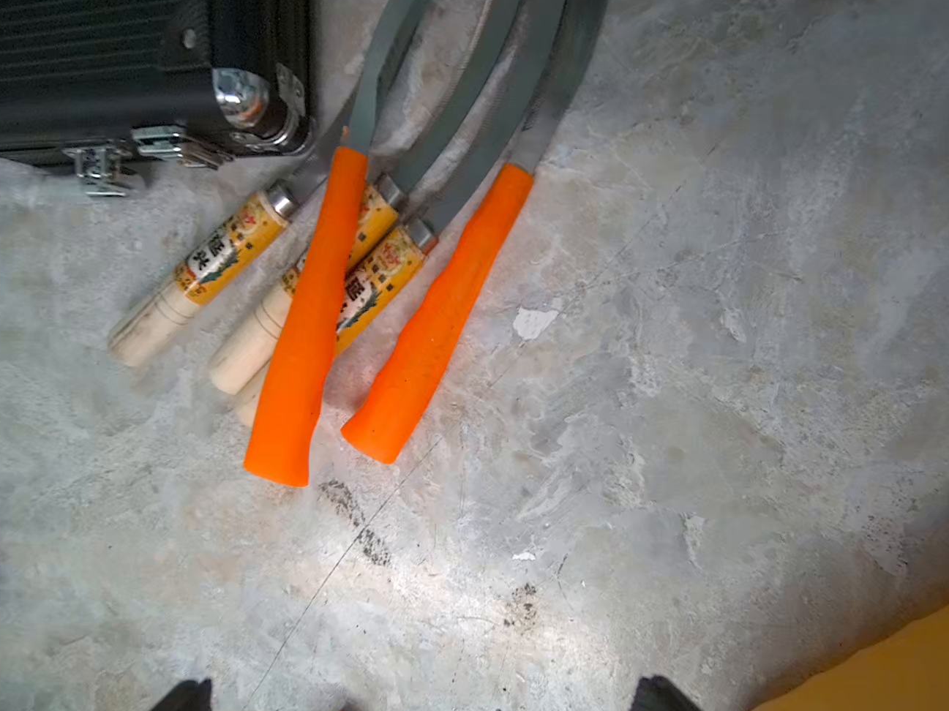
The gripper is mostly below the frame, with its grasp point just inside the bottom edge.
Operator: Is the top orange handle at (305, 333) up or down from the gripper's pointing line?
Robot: up
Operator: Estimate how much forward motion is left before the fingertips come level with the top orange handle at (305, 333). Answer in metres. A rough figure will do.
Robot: 0.15
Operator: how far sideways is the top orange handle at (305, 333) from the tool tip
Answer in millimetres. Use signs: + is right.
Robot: -49
